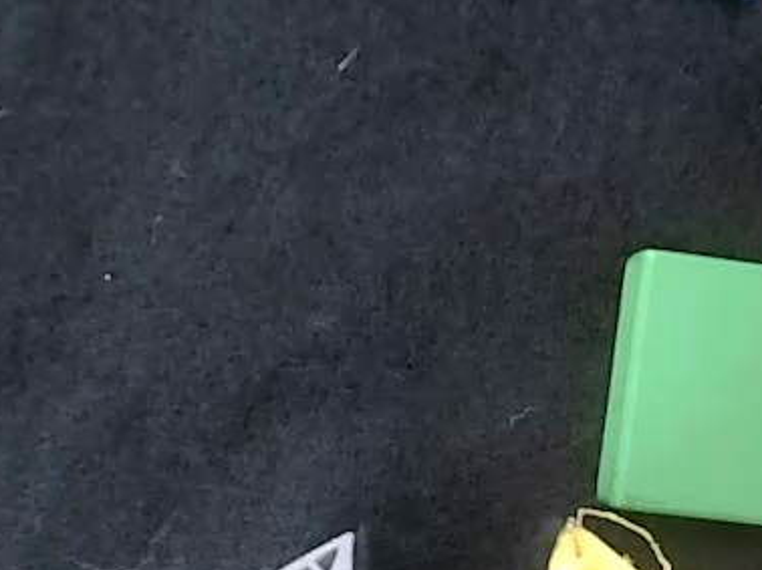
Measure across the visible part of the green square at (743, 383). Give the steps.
Real size ~ 3.4 cm
Opposite edges: (725, 518), (760, 267)
Size in the image = sqrt((760 - 725)**2 + (518 - 267)**2) = 253 px
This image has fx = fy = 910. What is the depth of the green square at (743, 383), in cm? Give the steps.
Distance = focal length * real size / size in the image = 910 * 3.4 / 253 = 12.2 cm
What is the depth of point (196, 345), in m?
0.12
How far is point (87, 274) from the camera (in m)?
0.12
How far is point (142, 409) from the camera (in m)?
0.12
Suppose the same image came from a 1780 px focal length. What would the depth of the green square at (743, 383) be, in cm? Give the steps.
Distance = focal length * real size / size in the image = 1780 * 3.4 / 253 = 23.9 cm
